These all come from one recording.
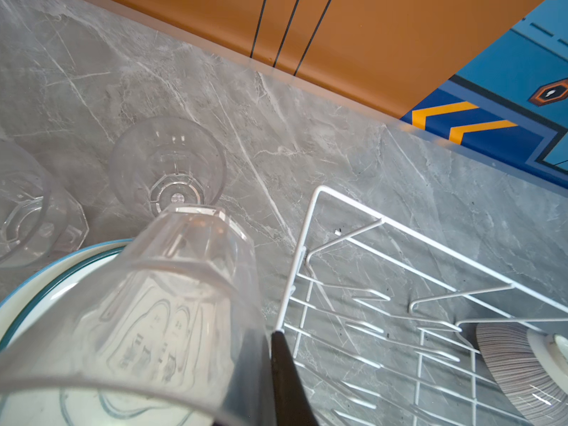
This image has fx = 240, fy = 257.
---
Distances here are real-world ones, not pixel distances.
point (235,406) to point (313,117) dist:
34.1 cm
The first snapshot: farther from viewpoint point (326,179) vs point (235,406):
point (326,179)
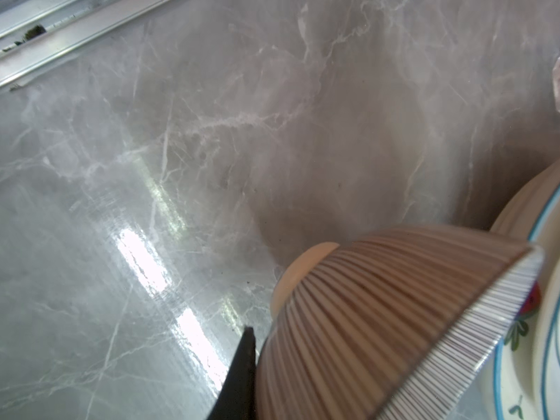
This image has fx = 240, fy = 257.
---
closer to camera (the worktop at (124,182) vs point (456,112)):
the worktop at (124,182)
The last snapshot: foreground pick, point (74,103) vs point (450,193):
point (74,103)
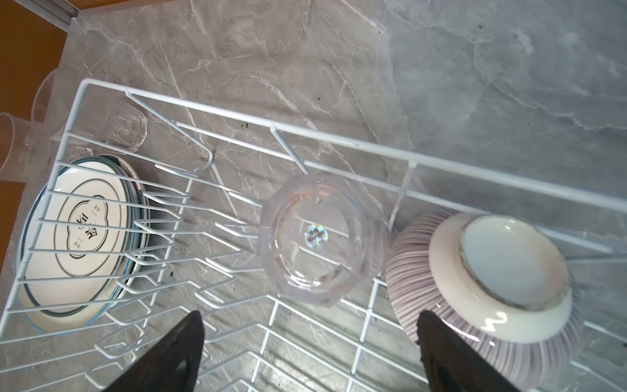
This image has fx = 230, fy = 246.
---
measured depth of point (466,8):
22.5 cm
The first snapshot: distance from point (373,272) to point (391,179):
13.8 cm
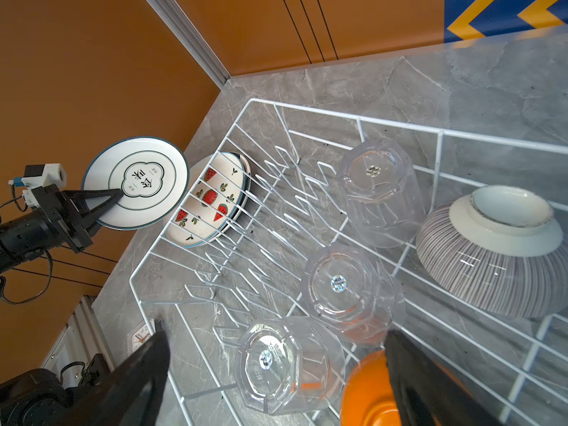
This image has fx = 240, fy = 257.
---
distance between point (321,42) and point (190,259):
51.6 cm
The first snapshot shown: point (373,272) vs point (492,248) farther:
point (492,248)
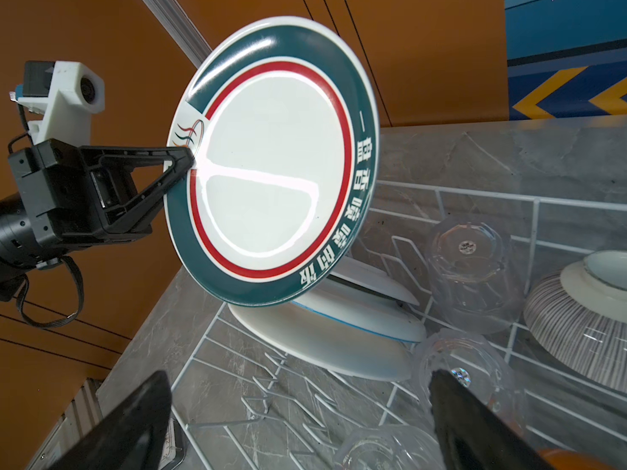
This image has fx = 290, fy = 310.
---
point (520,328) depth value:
30.3 cm
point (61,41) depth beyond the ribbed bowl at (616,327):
28.8 cm
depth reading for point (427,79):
47.4 cm
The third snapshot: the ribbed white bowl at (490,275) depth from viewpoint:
12.4 cm
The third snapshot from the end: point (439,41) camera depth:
22.9 cm
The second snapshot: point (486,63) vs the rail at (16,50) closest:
the rail at (16,50)
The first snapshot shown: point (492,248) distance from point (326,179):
29.8 cm
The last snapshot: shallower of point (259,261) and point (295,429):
point (259,261)
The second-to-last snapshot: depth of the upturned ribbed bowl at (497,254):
18.6 cm
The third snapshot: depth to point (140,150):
33.6 cm
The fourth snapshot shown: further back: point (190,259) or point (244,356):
point (190,259)
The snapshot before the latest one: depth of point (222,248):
44.7 cm
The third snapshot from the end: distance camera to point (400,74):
23.7 cm
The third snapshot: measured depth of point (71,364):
32.6 cm
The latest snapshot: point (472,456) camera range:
8.2 cm
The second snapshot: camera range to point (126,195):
12.2 cm
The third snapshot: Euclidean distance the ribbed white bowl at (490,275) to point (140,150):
41.8 cm
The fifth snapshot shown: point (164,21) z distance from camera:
60.8 cm
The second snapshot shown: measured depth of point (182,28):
11.7 cm
